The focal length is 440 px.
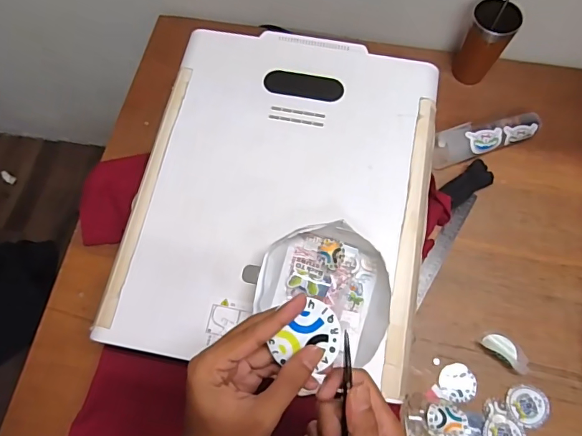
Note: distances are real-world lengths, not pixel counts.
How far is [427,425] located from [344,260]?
30.1 centimetres

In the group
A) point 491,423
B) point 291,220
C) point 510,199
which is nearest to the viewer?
point 291,220

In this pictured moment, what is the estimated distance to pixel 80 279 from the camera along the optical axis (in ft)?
2.45

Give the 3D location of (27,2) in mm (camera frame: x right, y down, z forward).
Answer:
(-962, -787, 1609)

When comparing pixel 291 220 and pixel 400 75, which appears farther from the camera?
pixel 400 75

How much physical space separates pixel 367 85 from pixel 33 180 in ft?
5.09

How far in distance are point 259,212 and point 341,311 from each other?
175 mm

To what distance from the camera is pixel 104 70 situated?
6.054 ft

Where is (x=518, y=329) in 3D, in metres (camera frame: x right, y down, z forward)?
(0.365, 0.180, 0.709)

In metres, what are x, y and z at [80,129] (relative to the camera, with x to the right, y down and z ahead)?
(-0.916, -0.387, 1.923)

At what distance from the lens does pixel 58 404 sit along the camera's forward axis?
66.8 centimetres

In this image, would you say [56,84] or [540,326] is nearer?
[540,326]

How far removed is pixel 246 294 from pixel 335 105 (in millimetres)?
310

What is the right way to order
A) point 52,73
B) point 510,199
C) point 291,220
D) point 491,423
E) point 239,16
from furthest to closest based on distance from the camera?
point 52,73 → point 239,16 → point 510,199 → point 491,423 → point 291,220

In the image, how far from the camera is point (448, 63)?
90.0cm

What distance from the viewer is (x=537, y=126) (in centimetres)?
79.3

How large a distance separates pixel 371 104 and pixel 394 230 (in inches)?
7.80

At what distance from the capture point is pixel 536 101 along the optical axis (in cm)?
87.7

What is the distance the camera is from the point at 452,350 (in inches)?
27.81

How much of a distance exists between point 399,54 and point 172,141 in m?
0.53

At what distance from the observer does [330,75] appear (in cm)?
68.3

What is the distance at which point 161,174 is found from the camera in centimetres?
63.3

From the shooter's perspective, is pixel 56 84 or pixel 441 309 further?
pixel 56 84
